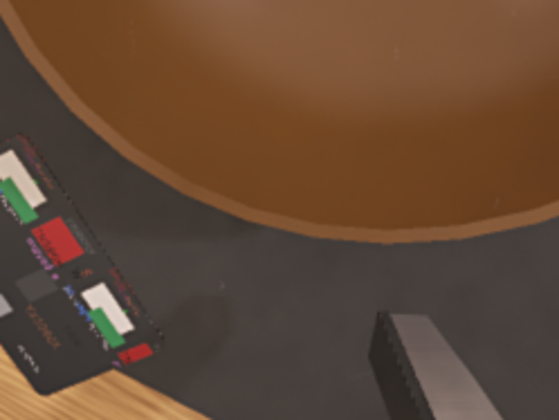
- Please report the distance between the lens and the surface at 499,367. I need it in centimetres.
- about 20.8 centimetres
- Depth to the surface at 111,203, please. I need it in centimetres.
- about 18.1 centimetres
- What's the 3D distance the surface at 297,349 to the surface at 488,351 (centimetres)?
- about 5.8 centimetres
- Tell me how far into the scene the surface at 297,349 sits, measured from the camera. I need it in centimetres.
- about 20.5 centimetres
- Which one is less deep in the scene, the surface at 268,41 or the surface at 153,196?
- the surface at 268,41
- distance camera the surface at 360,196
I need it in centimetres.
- about 13.5 centimetres
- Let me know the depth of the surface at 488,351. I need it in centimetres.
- about 20.5 centimetres
